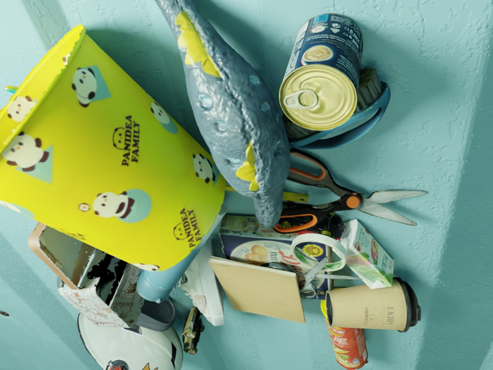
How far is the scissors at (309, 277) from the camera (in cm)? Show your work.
Edges: (261, 265), (359, 279)
True size across the view ~ 16.0 cm
Size in pixels = sqrt((359 - 261)**2 + (279 - 265)**2) = 99 px
Focal length ~ 470 px
Distance = focal length * true size / size in pixels = 470 * 16.0 / 99 = 76.0 cm
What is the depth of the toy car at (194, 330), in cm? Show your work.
Edges: (199, 310), (185, 352)
True size across the view ~ 10.2 cm
Size in pixels = sqrt((199 - 185)**2 + (352 - 310)**2) = 44 px
Distance = focal length * true size / size in pixels = 470 * 10.2 / 44 = 109.0 cm
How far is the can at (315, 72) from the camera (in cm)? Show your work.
Edges: (326, 14), (314, 130)
True size across the view ~ 12.2 cm
Size in pixels = sqrt((326 - 314)**2 + (130 - 14)**2) = 117 px
Distance = focal length * true size / size in pixels = 470 * 12.2 / 117 = 49.0 cm
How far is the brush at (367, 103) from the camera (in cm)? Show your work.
Edges: (290, 144), (388, 86)
True size across the view ~ 13.7 cm
Size in pixels = sqrt((388 - 290)**2 + (144 - 86)**2) = 114 px
Distance = focal length * true size / size in pixels = 470 * 13.7 / 114 = 56.5 cm
